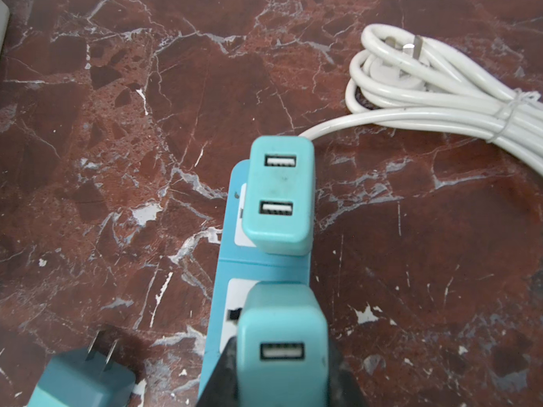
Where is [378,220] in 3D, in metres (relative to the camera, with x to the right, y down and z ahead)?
(0.069, 0.010, 0.169)

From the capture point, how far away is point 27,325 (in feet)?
0.590

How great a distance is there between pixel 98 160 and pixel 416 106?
23.0 cm

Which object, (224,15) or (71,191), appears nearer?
(71,191)

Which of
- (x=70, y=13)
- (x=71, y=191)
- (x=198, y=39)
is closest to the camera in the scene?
(x=71, y=191)

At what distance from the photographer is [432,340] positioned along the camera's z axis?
146 mm

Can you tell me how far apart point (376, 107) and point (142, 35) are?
0.702ft

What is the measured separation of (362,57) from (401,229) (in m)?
0.112

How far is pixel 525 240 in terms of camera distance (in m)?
0.154

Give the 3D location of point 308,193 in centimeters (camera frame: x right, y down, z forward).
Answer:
(1.4, -0.3, 9.8)

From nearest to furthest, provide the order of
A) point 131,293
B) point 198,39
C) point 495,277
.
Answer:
1. point 495,277
2. point 131,293
3. point 198,39

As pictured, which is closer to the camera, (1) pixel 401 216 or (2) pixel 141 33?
(1) pixel 401 216

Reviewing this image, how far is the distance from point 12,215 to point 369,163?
0.266 metres

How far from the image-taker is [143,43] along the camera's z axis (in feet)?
0.782

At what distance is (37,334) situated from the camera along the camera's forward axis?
177 mm

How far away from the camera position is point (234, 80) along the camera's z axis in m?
0.214

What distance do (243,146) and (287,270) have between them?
9.7 centimetres

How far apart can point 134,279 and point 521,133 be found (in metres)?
0.247

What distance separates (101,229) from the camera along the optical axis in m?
0.192

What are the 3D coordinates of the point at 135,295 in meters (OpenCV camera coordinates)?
(-0.088, 0.055, 0.176)

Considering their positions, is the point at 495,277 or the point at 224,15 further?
the point at 224,15

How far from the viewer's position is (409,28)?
0.676 feet

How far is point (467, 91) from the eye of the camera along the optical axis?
0.497 feet
